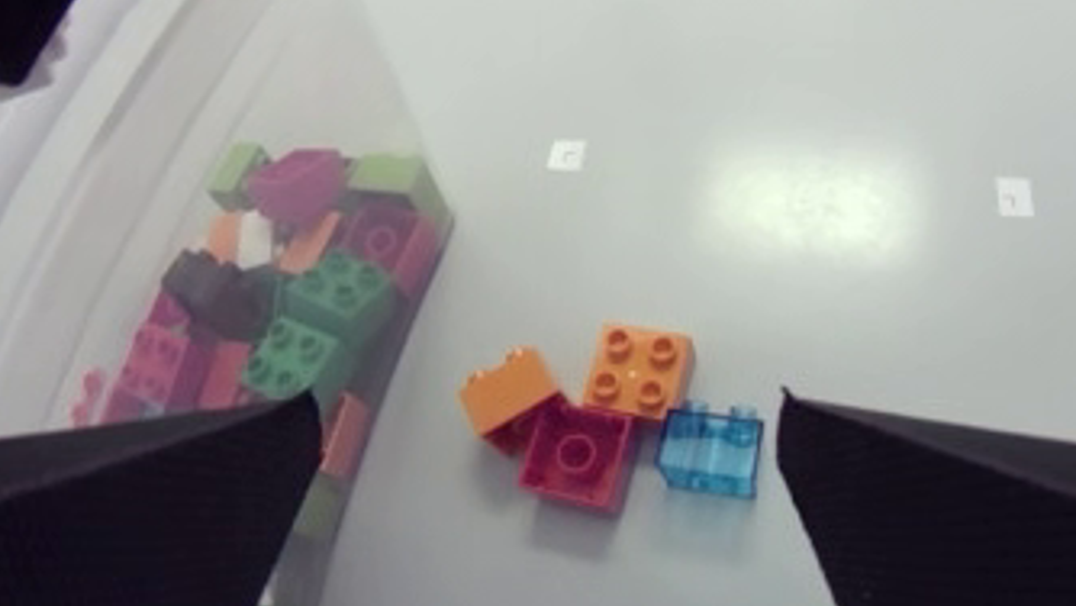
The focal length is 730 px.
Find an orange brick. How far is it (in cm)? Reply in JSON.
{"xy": [636, 378], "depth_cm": 24.2}
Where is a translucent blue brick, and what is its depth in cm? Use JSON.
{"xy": [710, 452], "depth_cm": 21.3}
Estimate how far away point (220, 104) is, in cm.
17.4
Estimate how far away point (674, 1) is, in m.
0.359
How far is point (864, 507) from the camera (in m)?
0.079
